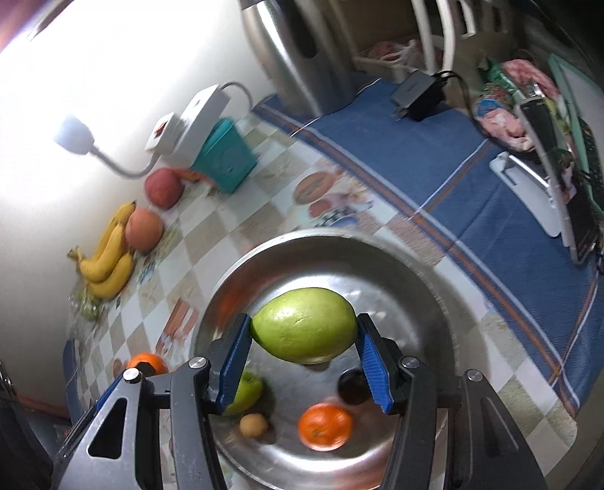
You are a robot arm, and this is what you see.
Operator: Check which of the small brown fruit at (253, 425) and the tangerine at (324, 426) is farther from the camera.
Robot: It's the small brown fruit.
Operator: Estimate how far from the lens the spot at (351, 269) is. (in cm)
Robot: 19.8 centimeters, roughly.
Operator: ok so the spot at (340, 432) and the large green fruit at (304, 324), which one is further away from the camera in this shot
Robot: I think the spot at (340, 432).
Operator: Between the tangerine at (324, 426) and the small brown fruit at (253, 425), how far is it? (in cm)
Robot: That's roughly 7.0 centimeters.
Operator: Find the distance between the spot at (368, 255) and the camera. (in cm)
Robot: It's roughly 18.0 centimeters from the lens.
